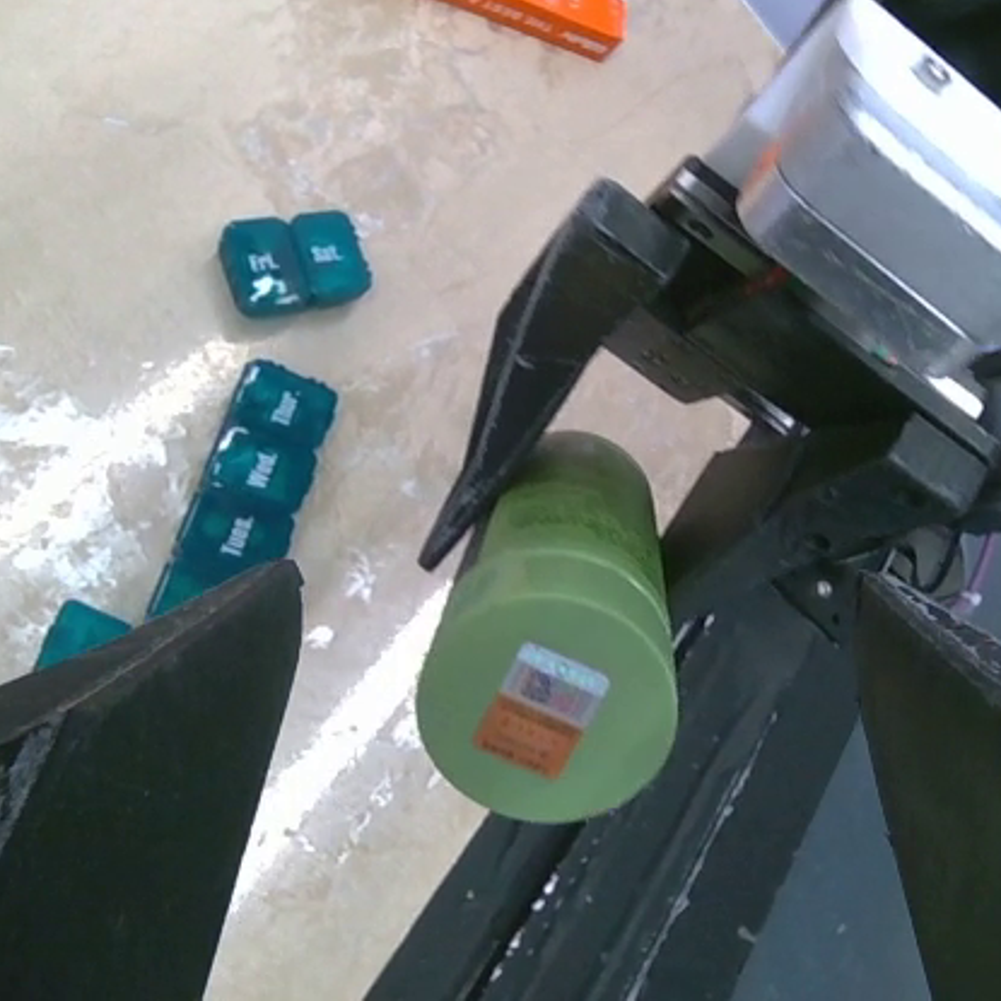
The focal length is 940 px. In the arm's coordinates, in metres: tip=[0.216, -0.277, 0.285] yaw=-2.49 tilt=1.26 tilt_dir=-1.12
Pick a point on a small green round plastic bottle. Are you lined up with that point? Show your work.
Small green round plastic bottle: pixel (546, 700)
Going straight down, the gripper lands at: (502, 608)
Offset right in the image ≈ 0.012 m
Offset up in the image ≈ -0.015 m
Image right, in the arm's axes = (cos(yaw), sin(yaw)) = (cos(-2.49), sin(-2.49)) = (-0.795, -0.606)
Image up, in the arm's axes = (-sin(yaw), cos(yaw)) = (0.606, -0.795)
Move = offset right × image right + offset up × image up = 0.012 × (-0.795, -0.606) + (-0.015) × (0.606, -0.795) = (-0.019, 0.005) m
Target = tip + move = (0.216, -0.277) + (-0.019, 0.005) = (0.197, -0.272) m
Distance to move = √((-0.019)² + 0.005²) = 0.01965 m
Lined up (within 0.02 m)? 0.01965 < 0.02, so yes
